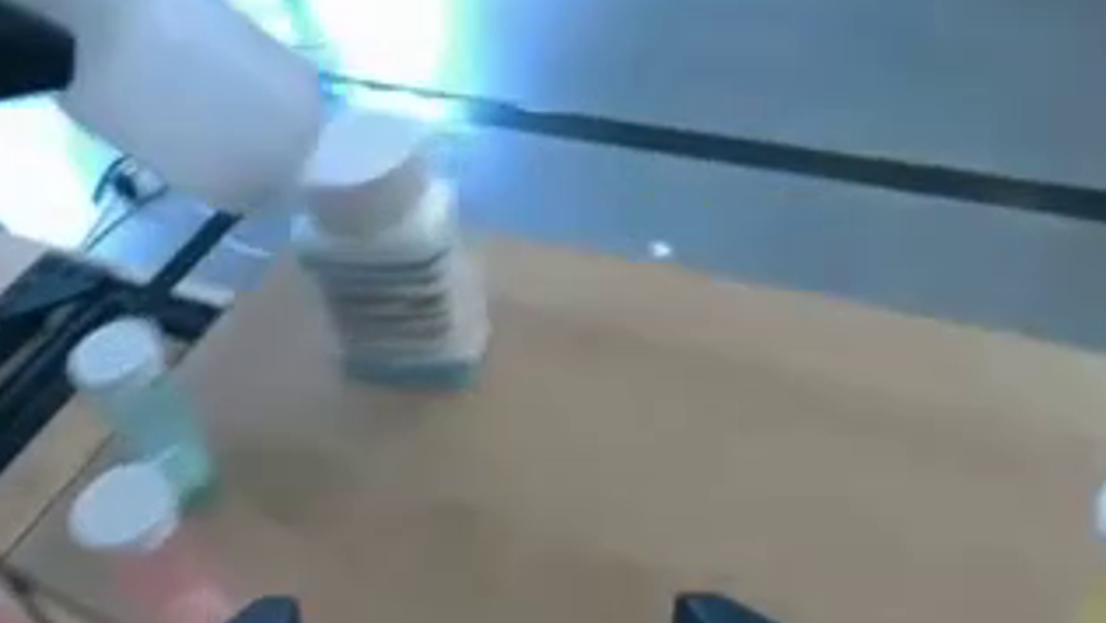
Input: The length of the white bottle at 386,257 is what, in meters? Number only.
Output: 0.089
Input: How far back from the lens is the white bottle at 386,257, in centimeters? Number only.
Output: 33.6
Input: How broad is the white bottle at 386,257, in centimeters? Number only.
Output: 4.6
